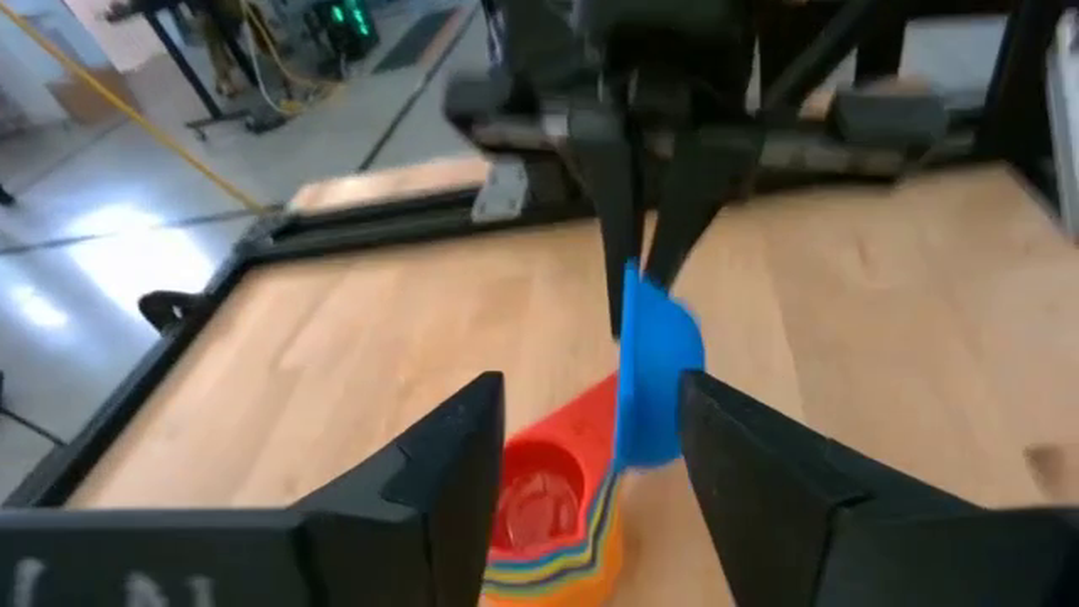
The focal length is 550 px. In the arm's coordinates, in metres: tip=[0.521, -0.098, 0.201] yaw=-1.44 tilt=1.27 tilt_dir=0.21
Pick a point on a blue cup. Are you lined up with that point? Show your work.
Blue cup: pixel (653, 383)
Going straight down, the gripper lands: below the picture
Error right in the picture ≈ 0.012 m
Error up in the picture ≈ 0.025 m
Picture right, in the arm's axes = (cos(yaw), sin(yaw)) = (cos(-1.44), sin(-1.44)) = (0.130, -0.991)
Picture up, in the arm's axes = (-sin(yaw), cos(yaw)) = (0.991, 0.130)
Move = error right * picture right + error up * picture up = 0.012 * (0.130, -0.991) + 0.025 * (0.991, 0.130) = (0.026, -0.009) m
New position = tip + move = (0.521, -0.098) + (0.026, -0.009) = (0.547, -0.107) m
Distance to move = sqrt(0.026^2 + (-0.009)^2) = 0.028 m
Lined up (within 0.02 m)? 0.028 >= 0.02, so no
